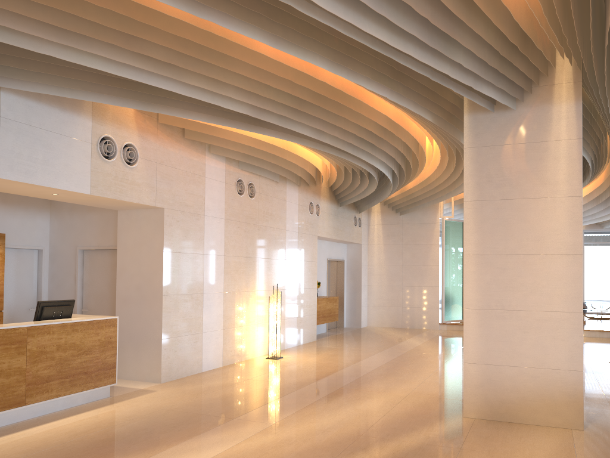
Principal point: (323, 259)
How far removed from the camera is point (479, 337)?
19.9ft

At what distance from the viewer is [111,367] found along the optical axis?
6913 millimetres

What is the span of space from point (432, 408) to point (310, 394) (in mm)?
1660

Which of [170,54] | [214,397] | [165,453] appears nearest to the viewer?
[165,453]

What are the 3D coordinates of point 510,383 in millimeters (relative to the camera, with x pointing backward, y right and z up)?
(-5915, 2093, -1389)

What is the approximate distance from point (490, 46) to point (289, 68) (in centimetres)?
219

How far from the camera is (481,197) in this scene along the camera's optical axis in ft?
20.0

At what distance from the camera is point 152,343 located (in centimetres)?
789

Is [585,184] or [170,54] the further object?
[585,184]

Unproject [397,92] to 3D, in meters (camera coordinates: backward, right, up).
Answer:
(-5.75, 0.81, 1.81)

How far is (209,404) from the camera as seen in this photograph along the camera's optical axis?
661cm

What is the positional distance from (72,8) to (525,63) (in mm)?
4332

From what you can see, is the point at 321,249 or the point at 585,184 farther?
the point at 321,249

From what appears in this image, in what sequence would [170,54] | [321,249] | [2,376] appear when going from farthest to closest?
[321,249], [2,376], [170,54]

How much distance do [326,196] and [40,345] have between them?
350 inches

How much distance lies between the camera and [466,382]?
610cm

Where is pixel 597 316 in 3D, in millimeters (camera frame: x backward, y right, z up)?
(-18523, 9624, -1991)

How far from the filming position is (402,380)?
26.9 ft

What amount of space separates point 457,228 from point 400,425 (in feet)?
38.1

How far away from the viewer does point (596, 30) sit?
548 cm

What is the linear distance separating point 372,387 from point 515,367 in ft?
7.83

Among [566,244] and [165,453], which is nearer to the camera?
[165,453]

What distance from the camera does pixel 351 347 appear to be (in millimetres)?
11929
